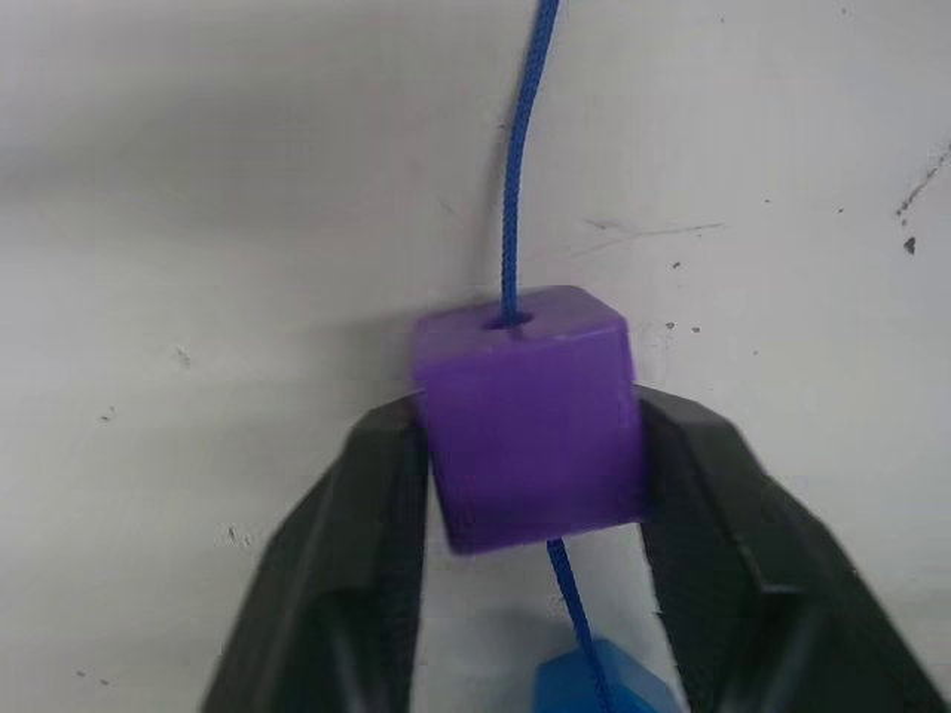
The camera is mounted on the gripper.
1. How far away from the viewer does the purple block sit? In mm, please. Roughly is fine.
80 mm
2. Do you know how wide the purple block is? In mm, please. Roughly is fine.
29 mm
